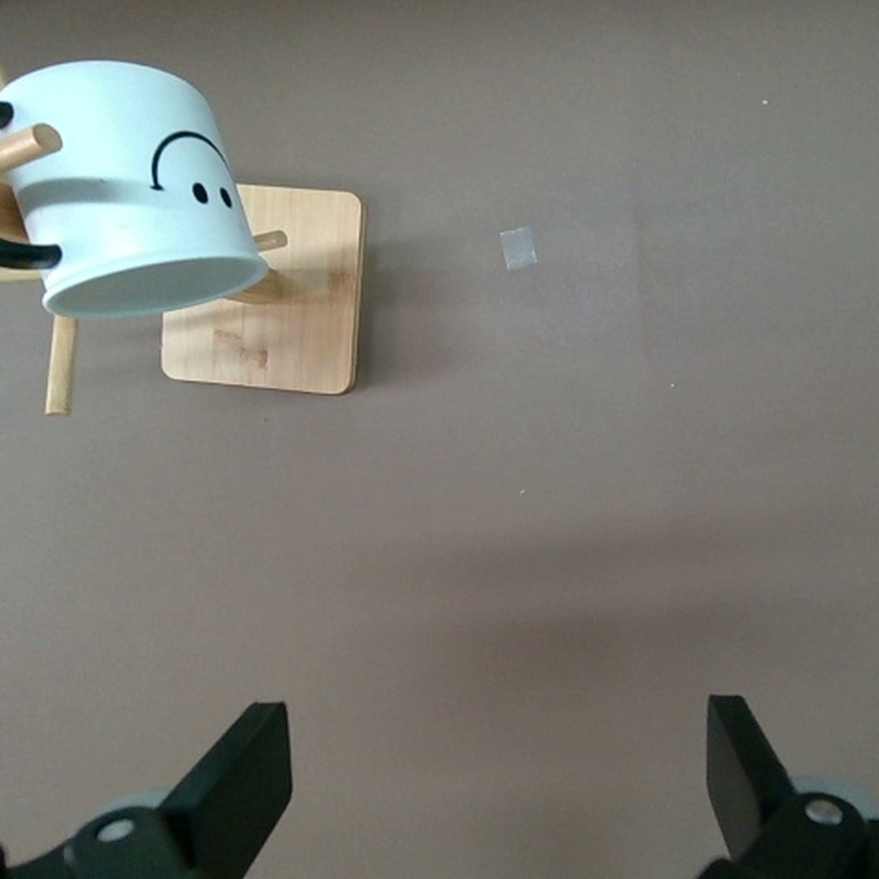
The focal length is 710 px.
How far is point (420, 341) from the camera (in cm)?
57.0
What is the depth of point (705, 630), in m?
0.573
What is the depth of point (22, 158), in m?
0.244
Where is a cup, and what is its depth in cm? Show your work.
Position in the image: (132, 215)
Endpoints: (63, 64), (126, 316)
Size in pixels = √((126 - 63)² + (316 - 64)²) = 260 px
Real size ≈ 10.5 cm
Depth = focal length · real size / size in pixels = 710 · 10.5 / 260 = 28.7 cm
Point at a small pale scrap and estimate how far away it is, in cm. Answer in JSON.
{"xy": [519, 238], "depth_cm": 55.7}
